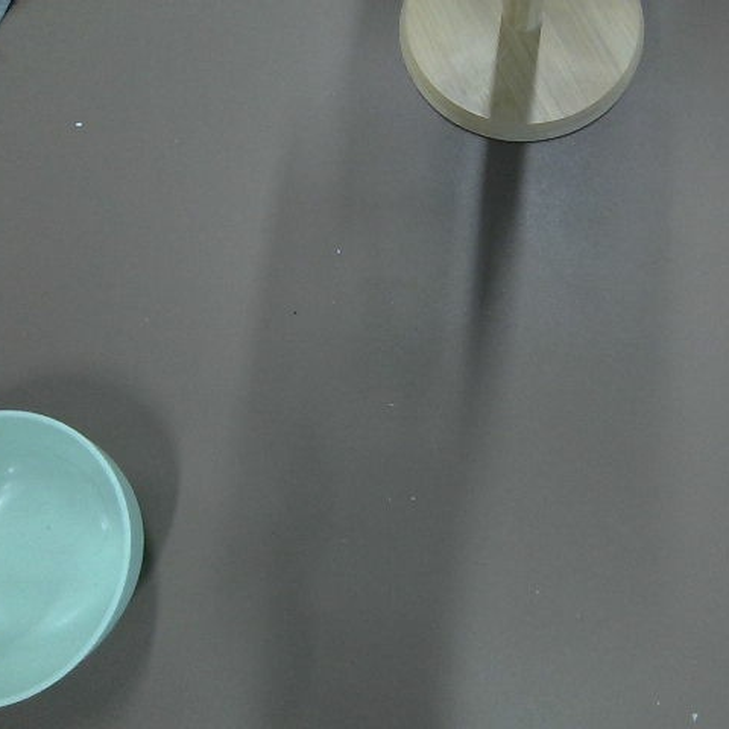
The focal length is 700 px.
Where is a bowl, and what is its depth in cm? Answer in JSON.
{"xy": [59, 509], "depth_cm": 37.9}
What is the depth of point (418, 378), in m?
0.40
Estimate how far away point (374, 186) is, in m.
0.42
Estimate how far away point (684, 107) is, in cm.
42.9
